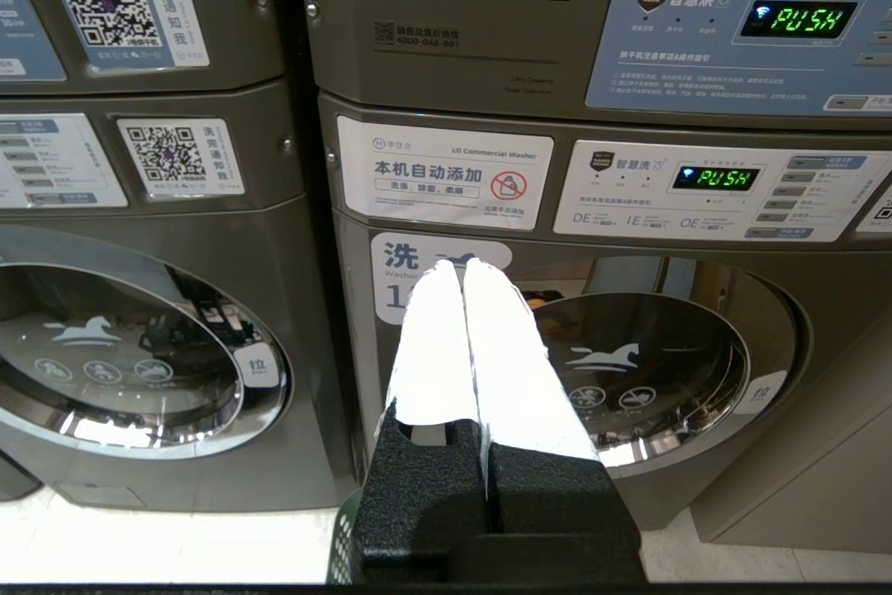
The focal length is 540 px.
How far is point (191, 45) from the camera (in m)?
0.44
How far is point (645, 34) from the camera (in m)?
0.39
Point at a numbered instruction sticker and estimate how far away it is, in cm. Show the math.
Location: (424, 174)
Opposite edges: (341, 165), (543, 185)
Apparent size = sqrt((543 - 341)**2 + (185 - 165)**2) = 203 px
Actual size ~ 18.9 cm
Depth = focal length * actual size / apparent size = 540 * 18.9 / 203 = 50.3 cm
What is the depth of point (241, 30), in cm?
44.1
